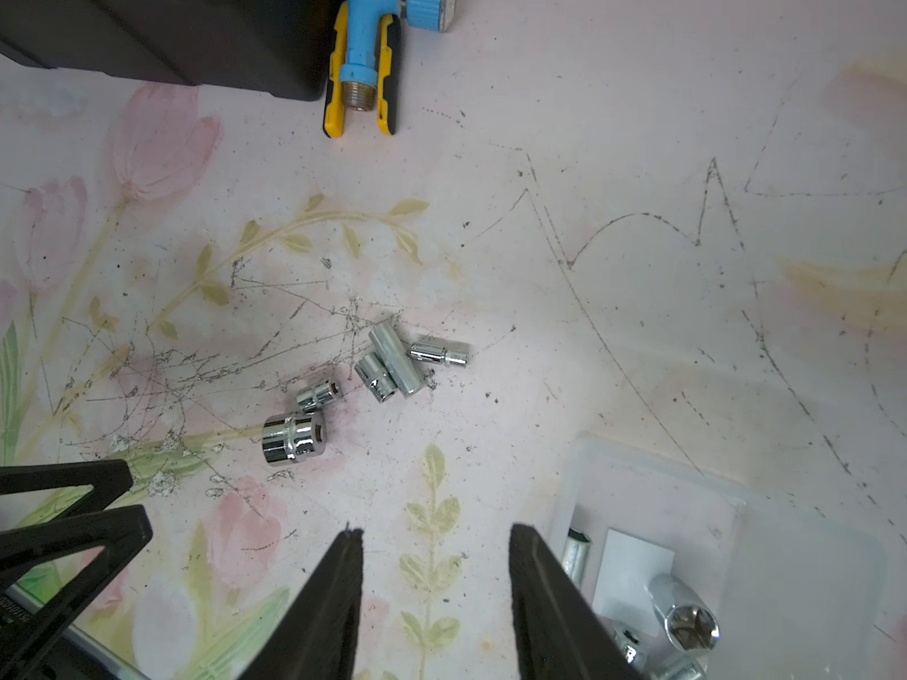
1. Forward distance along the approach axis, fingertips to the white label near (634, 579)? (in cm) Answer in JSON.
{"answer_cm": 7.5}
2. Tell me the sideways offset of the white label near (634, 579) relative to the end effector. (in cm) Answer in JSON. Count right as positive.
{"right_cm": 11.5}
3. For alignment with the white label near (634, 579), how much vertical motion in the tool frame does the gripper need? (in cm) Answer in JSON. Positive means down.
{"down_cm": 12.8}
